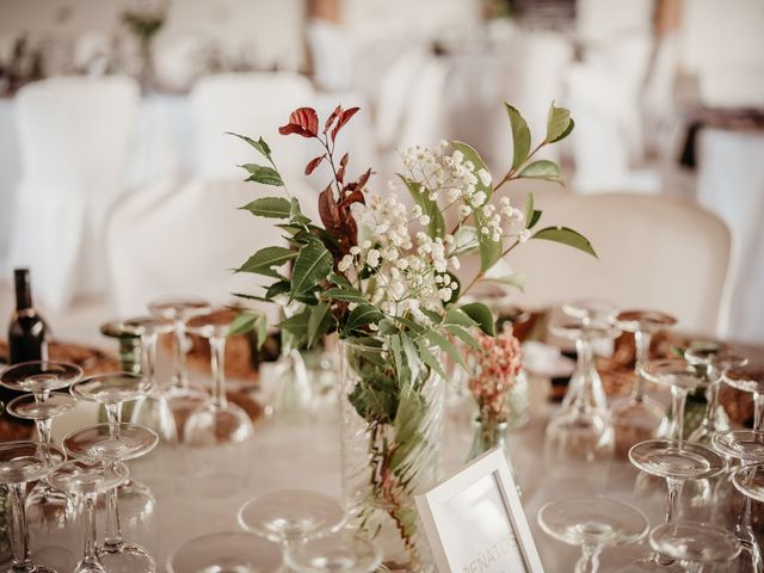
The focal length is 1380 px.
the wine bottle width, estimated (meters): 0.05
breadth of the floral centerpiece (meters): 0.39
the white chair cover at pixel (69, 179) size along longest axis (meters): 0.73
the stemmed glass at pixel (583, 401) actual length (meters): 0.18
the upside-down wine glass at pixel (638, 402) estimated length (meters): 0.19
